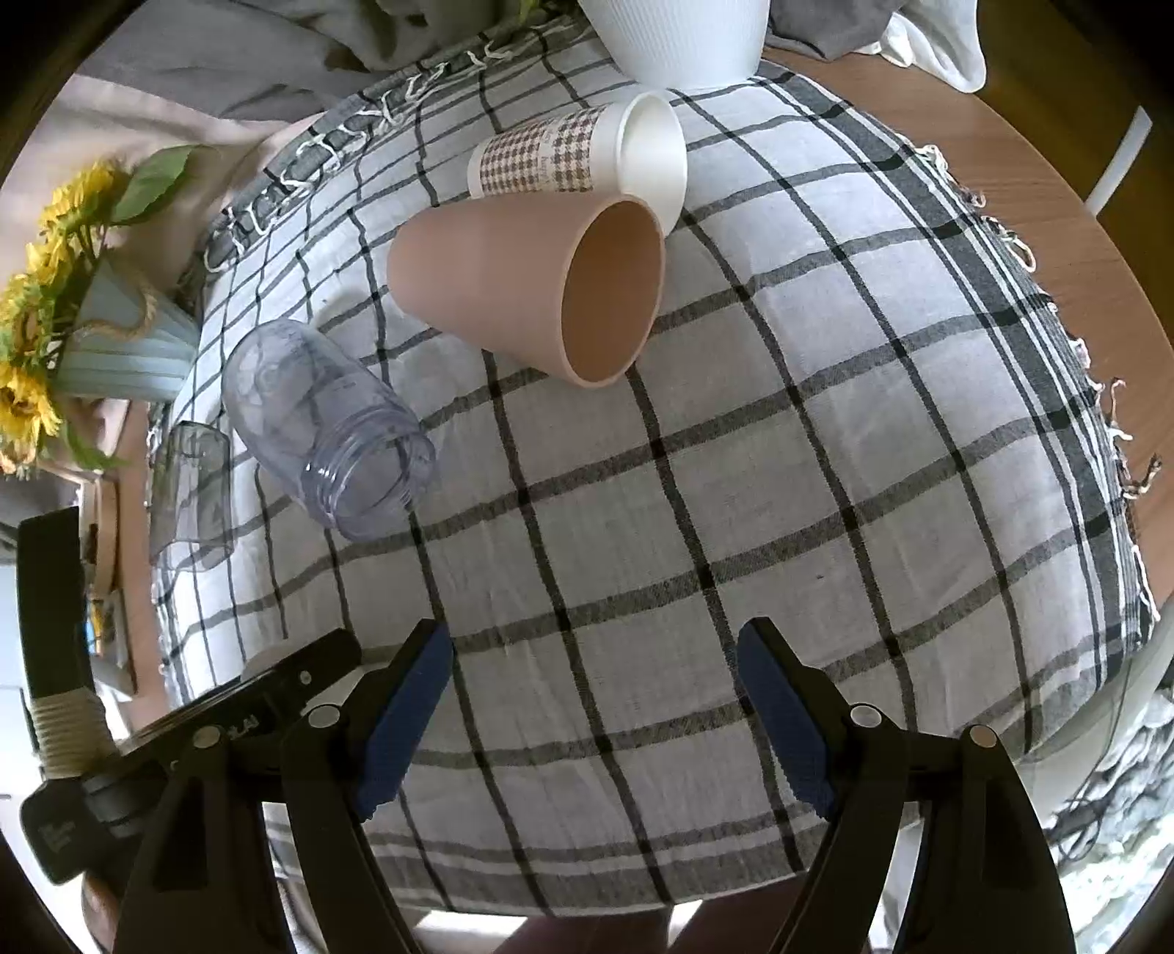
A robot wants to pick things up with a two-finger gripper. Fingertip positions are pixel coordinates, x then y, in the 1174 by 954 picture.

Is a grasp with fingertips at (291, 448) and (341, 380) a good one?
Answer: No

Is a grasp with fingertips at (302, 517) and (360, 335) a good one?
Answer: Yes

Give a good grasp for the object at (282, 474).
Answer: [[270, 486], [368, 338]]

